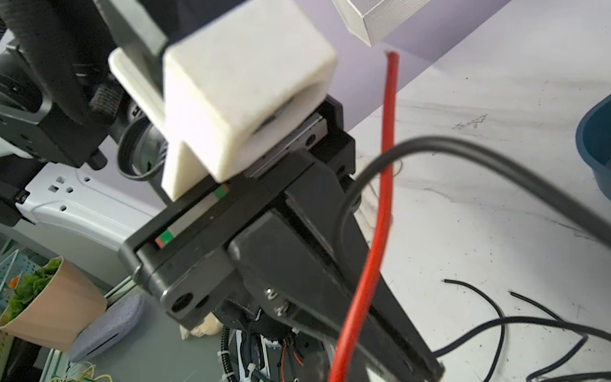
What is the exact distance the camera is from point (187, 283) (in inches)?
5.13

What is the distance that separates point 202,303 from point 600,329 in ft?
1.036

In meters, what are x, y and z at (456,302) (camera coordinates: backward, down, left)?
(-0.376, 0.103, -0.153)

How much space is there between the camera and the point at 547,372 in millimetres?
301

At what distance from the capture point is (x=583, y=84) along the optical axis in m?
0.427

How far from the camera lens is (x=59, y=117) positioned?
0.199 metres

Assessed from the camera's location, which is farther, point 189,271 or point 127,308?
point 127,308

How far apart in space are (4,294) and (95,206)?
0.838 metres

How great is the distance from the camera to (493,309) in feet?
1.152

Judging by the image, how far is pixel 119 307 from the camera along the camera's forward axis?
0.702 meters

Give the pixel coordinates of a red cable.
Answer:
(371, 262)

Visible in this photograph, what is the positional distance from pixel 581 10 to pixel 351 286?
599 mm

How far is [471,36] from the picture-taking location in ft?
2.014

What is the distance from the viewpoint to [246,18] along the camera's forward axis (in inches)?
2.81

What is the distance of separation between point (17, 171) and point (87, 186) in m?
0.060

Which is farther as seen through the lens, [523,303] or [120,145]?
[523,303]

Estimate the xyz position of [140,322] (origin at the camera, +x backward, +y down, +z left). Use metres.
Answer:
(-0.691, 0.210, 0.283)

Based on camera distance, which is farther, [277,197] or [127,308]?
[127,308]
